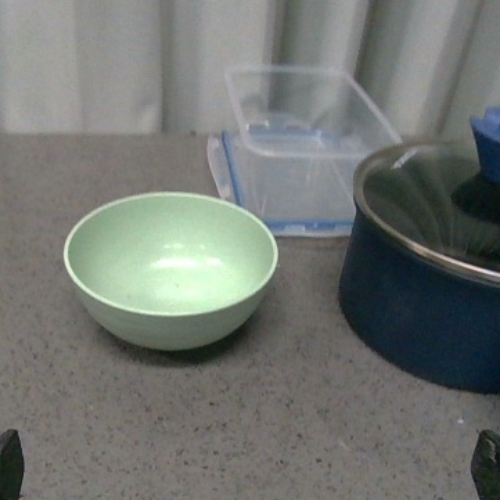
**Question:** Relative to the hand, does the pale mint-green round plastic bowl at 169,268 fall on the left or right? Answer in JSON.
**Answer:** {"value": "left"}

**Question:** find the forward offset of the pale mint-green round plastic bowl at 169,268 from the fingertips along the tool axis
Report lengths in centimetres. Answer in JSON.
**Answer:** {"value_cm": 29.6}

